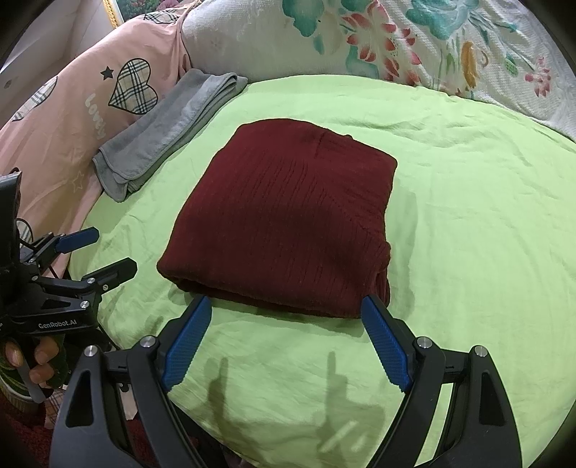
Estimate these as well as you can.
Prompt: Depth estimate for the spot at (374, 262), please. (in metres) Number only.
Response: 0.157

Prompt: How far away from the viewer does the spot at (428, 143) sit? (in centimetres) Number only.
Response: 29.2

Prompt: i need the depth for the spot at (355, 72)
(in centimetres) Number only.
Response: 42.3

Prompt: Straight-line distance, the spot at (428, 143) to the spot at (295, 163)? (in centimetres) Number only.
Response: 25.1

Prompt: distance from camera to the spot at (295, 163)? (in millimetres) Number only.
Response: 233

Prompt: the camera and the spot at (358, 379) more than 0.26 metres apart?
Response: no

